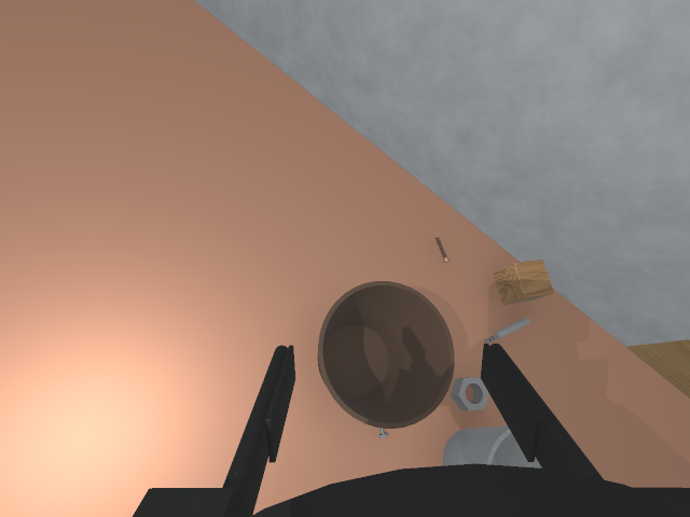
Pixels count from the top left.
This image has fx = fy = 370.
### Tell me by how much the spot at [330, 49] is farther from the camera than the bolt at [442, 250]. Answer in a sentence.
From the viewpoint, the spot at [330, 49] is farther than the bolt at [442, 250] by approximately 38.7 centimetres.

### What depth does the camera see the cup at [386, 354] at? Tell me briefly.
The depth of the cup at [386, 354] is 31.3 centimetres.

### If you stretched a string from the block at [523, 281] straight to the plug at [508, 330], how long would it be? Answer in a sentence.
From the block at [523, 281] to the plug at [508, 330] it is 4.8 centimetres.

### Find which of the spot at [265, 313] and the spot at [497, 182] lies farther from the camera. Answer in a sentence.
Comparing how far the spot at [265, 313] and the spot at [497, 182] are from the camera, the farther is the spot at [497, 182].

